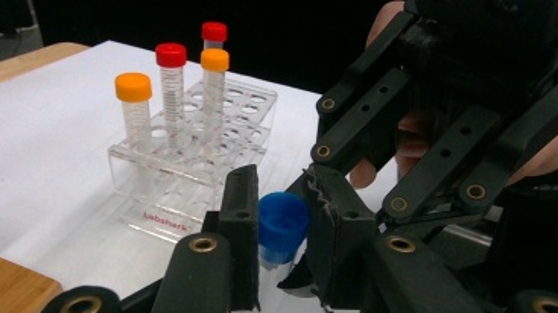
Question: Claim one: the blue cap at [283, 208] sits left of the orange cap at [133, 87]. Claim two: the blue cap at [283, 208] sits right of the orange cap at [133, 87]. Which claim is true, the first claim or the second claim? Answer in JSON.
Answer: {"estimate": "the second claim"}

Question: Which wording, farther from or closer to, turns 'the blue cap at [283, 208] is ___ the lens than the orange cap at [133, 87]' into an incorrect statement? Answer in JSON.
Answer: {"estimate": "farther from"}

Question: Which way would a fan aimed from the orange cap at [133, 87] at the blue cap at [283, 208] push the air, right or left as seen by the camera? Answer in JSON.
Answer: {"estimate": "right"}

Question: If someone wrongly assumed the orange cap at [133, 87] and the blue cap at [283, 208] were equally far from the camera, would they overestimate or underestimate how big the blue cap at [283, 208] is compared with the orange cap at [133, 87]? Answer in JSON.
Answer: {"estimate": "overestimate"}

